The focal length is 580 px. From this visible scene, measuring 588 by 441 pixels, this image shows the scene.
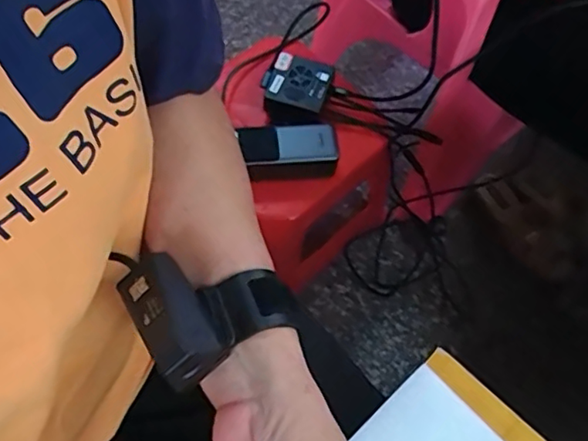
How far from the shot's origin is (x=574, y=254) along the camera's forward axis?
44.26 inches

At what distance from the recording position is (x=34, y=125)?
244 mm

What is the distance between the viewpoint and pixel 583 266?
111.0 cm

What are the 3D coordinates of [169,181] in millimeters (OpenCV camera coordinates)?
(-78, -24, 365)

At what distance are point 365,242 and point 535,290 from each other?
0.347 meters

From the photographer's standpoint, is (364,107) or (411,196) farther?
(411,196)

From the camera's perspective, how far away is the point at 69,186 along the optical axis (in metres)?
0.268

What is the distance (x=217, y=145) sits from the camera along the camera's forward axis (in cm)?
37.9

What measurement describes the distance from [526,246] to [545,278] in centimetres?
7.2

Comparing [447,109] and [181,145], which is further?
[447,109]

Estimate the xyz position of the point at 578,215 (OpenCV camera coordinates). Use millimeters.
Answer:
(583, -10, 1196)

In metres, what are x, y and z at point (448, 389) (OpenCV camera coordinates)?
(0.112, 0.123, 0.424)

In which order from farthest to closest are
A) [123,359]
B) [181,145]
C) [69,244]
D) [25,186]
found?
[123,359] > [181,145] > [69,244] > [25,186]

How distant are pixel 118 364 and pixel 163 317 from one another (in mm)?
137

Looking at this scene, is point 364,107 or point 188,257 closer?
point 188,257

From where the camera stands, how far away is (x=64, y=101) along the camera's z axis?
0.259m

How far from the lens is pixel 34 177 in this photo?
0.252 m

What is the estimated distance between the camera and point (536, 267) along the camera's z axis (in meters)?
1.148

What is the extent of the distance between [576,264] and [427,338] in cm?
33.9

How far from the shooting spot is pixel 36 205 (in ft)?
0.854

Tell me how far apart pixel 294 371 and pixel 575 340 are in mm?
938

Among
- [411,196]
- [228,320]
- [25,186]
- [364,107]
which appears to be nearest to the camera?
[25,186]

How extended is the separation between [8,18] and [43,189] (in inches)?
2.84
